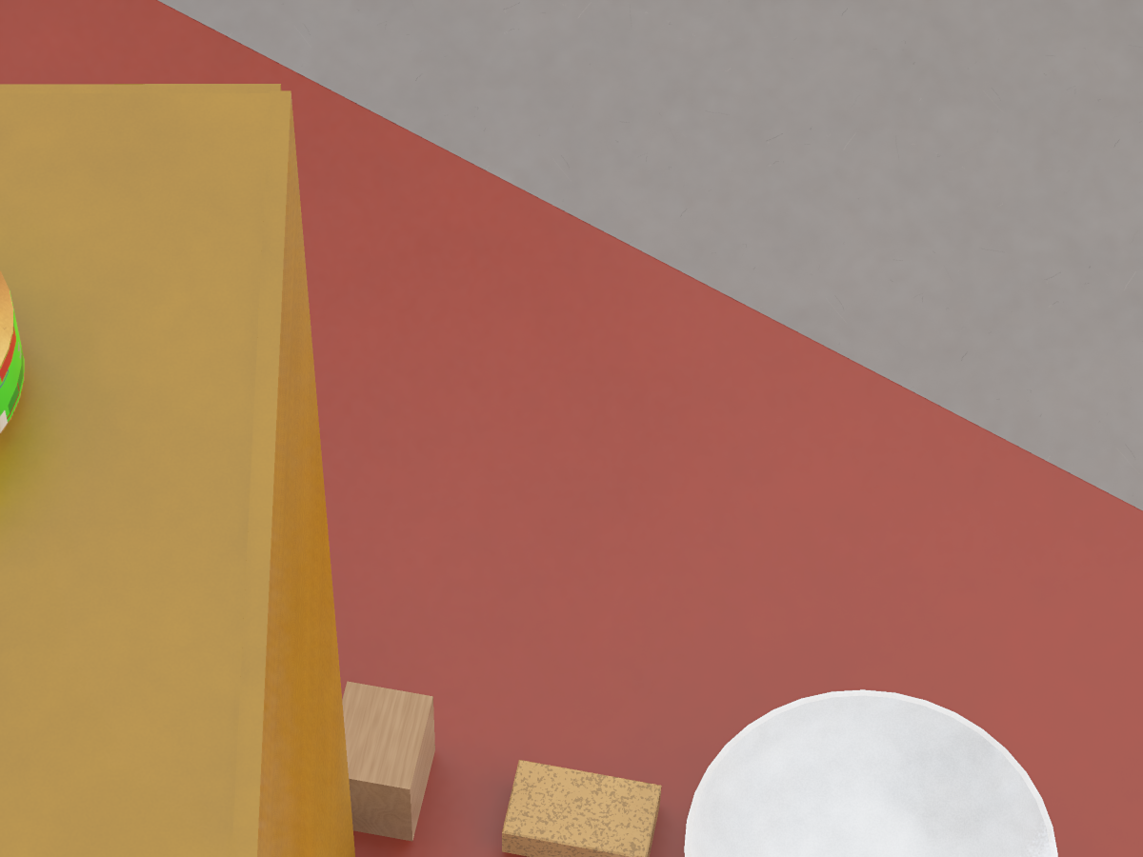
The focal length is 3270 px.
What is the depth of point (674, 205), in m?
2.624
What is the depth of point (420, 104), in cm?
268.0
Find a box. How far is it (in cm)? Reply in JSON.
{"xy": [578, 814], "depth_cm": 153.1}
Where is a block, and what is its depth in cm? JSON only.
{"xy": [388, 757], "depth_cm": 151.2}
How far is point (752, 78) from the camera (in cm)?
270.1
